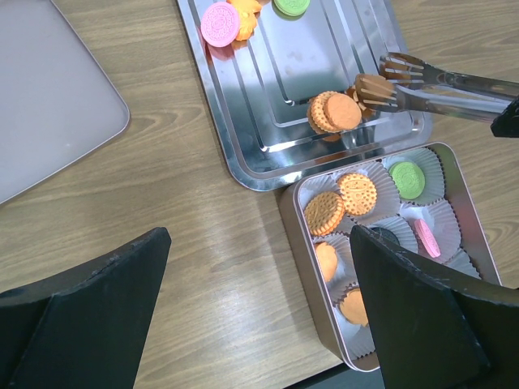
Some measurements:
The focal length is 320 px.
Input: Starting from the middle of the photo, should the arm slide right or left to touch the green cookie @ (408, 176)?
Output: Right.
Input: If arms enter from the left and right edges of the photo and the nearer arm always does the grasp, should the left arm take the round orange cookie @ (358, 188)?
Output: No.
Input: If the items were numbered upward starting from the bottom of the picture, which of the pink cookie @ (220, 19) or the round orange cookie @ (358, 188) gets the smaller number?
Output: The round orange cookie.
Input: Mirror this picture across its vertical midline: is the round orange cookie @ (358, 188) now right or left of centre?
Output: Left.
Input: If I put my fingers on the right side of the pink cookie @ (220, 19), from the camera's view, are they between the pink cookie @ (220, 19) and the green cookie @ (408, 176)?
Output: Yes.
